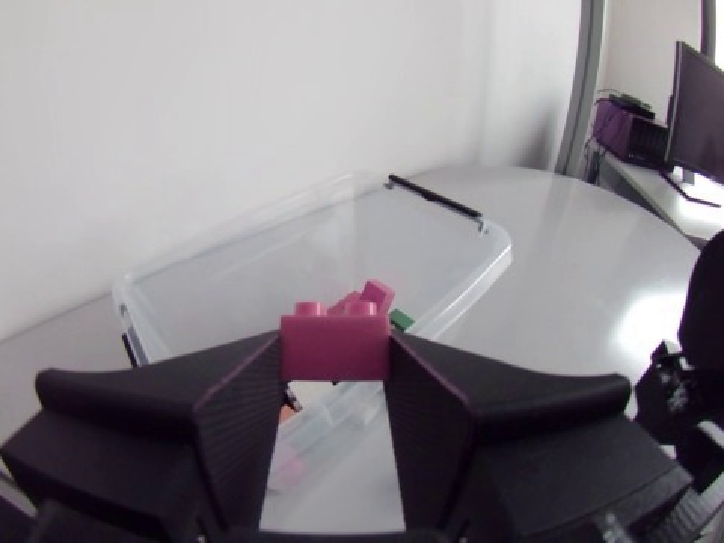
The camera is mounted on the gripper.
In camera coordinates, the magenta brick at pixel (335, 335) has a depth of 9.6 cm.
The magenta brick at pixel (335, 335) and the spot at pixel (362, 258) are 31.5 cm apart.
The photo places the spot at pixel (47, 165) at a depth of 29.2 cm.
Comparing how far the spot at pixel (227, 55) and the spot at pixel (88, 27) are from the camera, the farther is the spot at pixel (227, 55).
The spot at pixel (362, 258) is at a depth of 41.0 cm.
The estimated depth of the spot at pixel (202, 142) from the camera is 43.7 cm.
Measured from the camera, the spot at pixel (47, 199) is 31.3 cm away.
